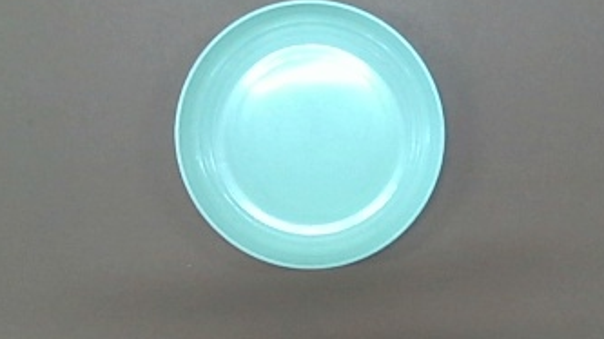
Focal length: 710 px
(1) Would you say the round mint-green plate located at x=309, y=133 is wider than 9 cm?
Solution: yes
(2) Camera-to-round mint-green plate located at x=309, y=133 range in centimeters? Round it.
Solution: about 53 cm
